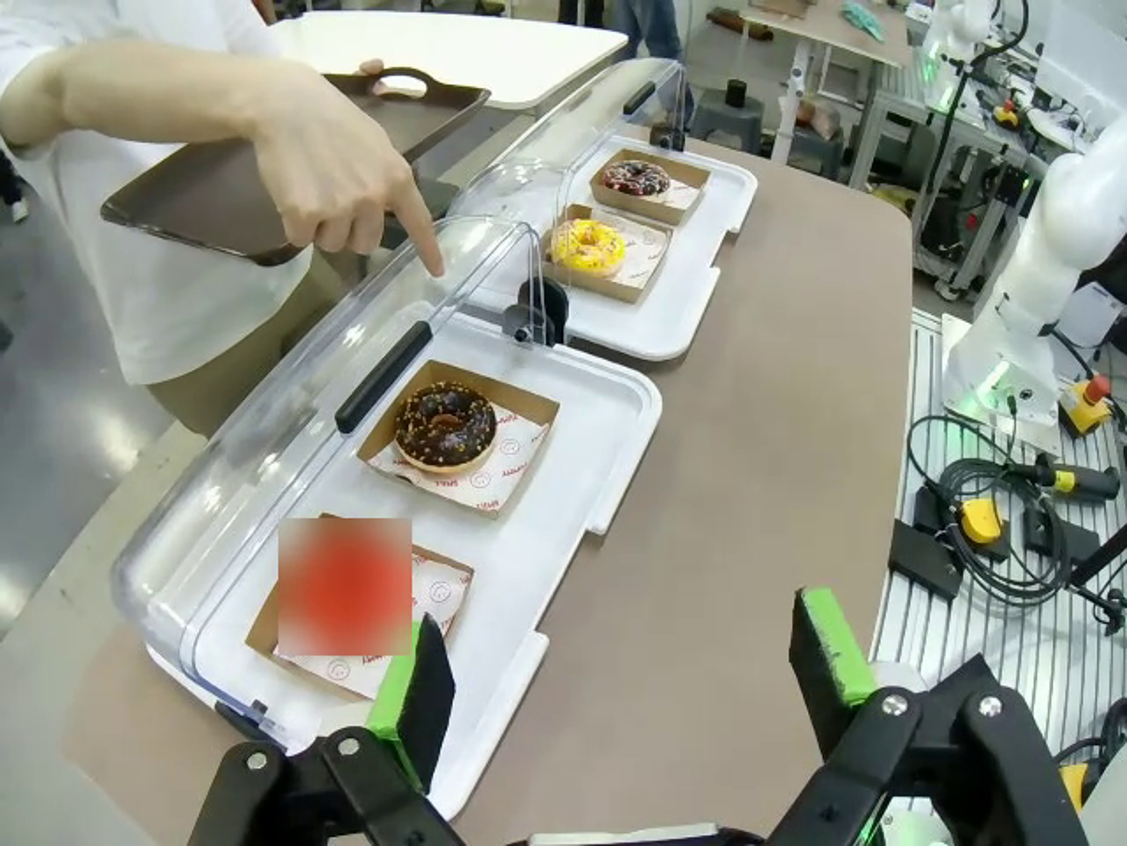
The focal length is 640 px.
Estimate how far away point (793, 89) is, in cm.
184.5
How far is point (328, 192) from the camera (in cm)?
32.9
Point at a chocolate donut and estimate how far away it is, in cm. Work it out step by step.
Position in the image: (444, 425)
Endpoints: (395, 424), (497, 424)
Span in the image = 497 - 395 = 102 px
Real span ≈ 9.3 cm
Distance = focal length * real span / span in the image = 640 * 9.3 / 102 = 58.4 cm
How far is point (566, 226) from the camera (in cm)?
75.1
